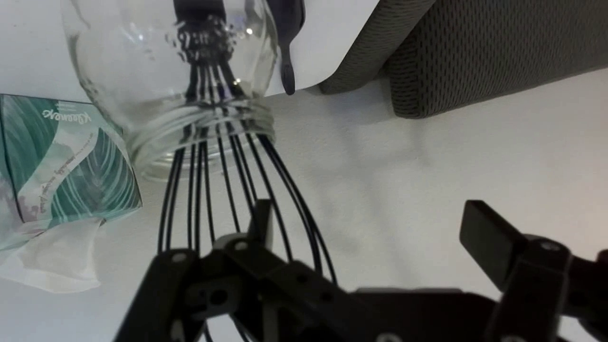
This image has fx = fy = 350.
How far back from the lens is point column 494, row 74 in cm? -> 67.9cm
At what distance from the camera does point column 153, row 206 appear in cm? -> 66.4cm
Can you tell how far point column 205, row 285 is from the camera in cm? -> 10.9cm
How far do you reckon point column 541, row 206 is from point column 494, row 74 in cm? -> 41.0cm
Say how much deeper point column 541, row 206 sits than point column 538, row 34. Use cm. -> 21.3cm
